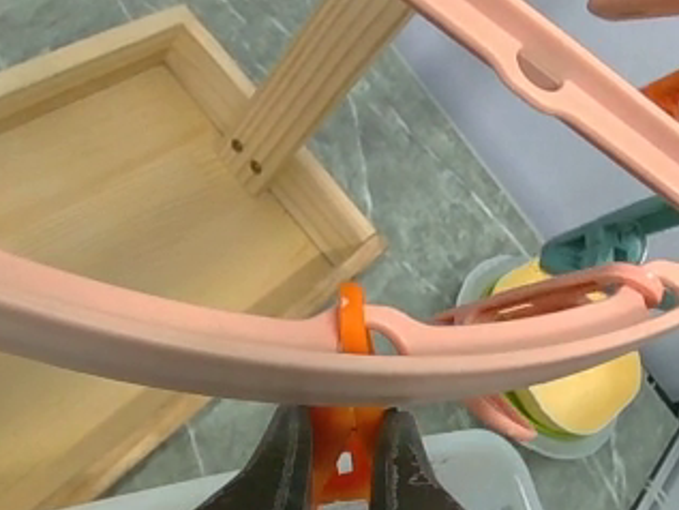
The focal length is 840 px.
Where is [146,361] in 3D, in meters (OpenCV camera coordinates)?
(-0.024, 0.013, 0.106)

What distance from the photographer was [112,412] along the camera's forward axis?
1.689 ft

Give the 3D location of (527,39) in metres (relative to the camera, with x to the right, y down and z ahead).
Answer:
(0.038, -0.043, 0.168)

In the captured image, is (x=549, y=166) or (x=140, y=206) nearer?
(x=140, y=206)

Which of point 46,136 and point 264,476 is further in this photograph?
point 46,136

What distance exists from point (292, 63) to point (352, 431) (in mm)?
459

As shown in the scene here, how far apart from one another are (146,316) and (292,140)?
0.497m

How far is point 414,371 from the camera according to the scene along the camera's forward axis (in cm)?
11.7

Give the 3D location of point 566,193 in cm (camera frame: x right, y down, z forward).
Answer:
(22.7, -6.0, 83.4)

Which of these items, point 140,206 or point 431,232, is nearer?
point 140,206

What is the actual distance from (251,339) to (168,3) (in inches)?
25.25

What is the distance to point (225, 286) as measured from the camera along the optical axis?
1.969ft

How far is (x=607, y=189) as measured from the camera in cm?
80.6

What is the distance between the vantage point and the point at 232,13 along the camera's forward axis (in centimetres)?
73.7

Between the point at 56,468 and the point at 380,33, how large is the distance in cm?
31.6

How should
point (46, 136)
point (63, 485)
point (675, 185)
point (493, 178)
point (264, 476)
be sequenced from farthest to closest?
point (493, 178) → point (46, 136) → point (63, 485) → point (675, 185) → point (264, 476)

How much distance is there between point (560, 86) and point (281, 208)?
49.3 centimetres

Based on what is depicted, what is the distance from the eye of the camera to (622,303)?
0.486ft

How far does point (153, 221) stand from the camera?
0.593 metres

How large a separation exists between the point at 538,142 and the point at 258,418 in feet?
1.390

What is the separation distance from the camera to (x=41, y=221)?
0.550 metres

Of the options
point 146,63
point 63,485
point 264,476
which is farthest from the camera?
point 146,63

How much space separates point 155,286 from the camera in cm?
57.1
